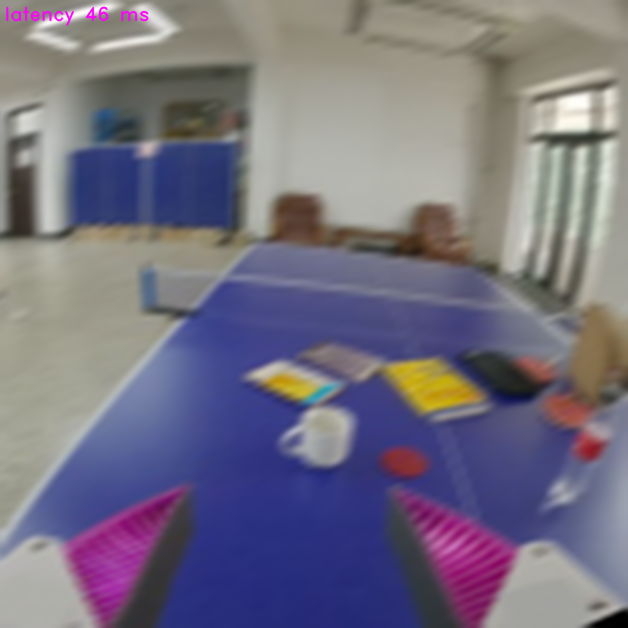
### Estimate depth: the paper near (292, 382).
1.00 m

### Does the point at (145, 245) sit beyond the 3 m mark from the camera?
yep

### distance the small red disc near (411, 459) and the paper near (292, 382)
0.36 m

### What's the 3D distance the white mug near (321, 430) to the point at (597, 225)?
4.64 m

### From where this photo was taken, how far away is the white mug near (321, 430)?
0.77 m

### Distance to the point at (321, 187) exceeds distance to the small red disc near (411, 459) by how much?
5.48 m

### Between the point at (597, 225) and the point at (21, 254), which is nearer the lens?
the point at (597, 225)

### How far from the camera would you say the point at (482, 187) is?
6.14 m

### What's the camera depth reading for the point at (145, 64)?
5.41 m

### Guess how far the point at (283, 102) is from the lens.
5.80 m

